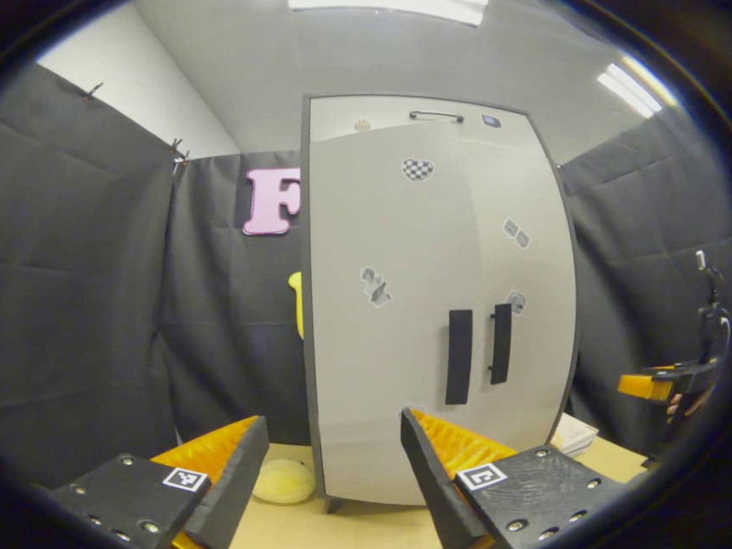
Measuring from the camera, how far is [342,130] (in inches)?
18.81

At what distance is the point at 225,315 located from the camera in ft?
2.71

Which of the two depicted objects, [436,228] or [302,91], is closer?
[436,228]

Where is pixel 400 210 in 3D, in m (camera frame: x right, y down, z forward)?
(0.057, -0.114, 0.420)

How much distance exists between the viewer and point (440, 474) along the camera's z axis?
74 millimetres

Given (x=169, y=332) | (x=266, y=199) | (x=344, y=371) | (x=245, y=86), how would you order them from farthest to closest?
(x=245, y=86) > (x=266, y=199) > (x=169, y=332) > (x=344, y=371)

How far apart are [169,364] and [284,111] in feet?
7.50

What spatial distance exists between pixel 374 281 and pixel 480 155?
1.253 ft

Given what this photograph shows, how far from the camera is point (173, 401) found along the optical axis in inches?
26.84

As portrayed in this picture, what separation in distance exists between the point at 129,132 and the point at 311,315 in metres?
1.09

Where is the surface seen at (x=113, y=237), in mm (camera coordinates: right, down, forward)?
(-782, -143, 574)

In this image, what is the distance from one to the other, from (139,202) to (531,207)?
3.886ft

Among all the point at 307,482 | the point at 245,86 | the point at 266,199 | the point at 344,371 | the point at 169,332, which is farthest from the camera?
the point at 245,86

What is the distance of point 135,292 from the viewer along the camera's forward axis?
640 millimetres

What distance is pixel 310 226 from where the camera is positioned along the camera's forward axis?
432 mm

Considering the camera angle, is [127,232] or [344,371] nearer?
[344,371]

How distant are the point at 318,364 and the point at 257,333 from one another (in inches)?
20.68

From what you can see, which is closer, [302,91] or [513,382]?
[513,382]

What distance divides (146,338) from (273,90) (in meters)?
2.13

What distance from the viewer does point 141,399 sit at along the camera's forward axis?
538 millimetres

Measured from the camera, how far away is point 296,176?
1.01m

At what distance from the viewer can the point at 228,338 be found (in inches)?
31.94

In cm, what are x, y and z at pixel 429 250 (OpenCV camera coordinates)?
(9.9, -4.2, 41.1)
